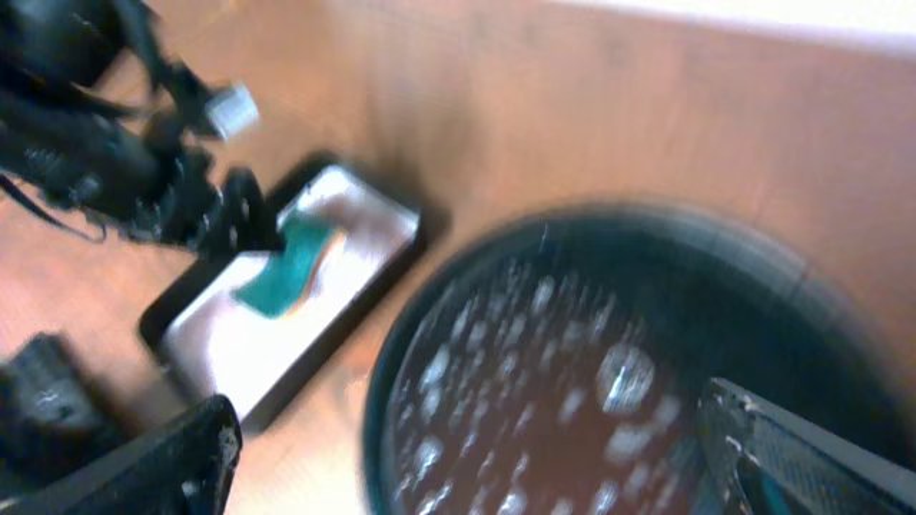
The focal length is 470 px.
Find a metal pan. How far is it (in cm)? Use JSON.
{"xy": [561, 341], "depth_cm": 36.9}
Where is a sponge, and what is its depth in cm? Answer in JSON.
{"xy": [272, 293], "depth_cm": 44.9}
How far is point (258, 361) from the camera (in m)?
0.440
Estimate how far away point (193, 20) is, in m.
0.869
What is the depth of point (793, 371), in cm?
31.4
